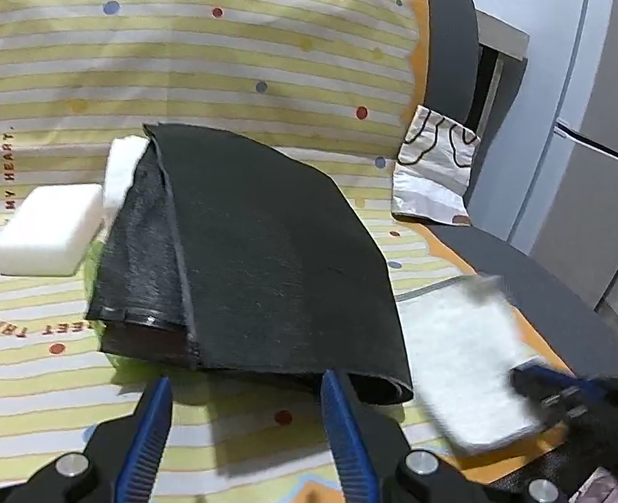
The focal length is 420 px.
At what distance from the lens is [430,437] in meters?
0.228

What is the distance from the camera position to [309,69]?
0.409m

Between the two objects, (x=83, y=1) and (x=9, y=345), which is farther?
(x=83, y=1)

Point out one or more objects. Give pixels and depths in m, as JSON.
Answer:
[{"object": "folded black cloth", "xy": [268, 259], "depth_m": 0.191}]

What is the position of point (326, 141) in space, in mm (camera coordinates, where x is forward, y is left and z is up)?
(457, -22, 121)

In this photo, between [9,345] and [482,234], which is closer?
[9,345]

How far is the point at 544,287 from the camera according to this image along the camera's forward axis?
0.425 meters

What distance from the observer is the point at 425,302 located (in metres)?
0.304

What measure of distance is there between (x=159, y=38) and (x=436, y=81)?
1.083ft

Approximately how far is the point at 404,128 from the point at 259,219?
34.3 centimetres

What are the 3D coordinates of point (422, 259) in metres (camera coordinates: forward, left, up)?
(0.432, -0.119, -0.007)

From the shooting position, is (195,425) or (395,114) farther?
(395,114)

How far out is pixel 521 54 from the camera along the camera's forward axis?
24.16 inches

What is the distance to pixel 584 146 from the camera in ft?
1.912

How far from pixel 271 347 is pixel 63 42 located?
0.340 metres

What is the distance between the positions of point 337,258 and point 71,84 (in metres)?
0.289

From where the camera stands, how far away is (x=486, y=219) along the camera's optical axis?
0.779 m

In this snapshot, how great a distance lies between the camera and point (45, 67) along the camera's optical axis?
0.305 m
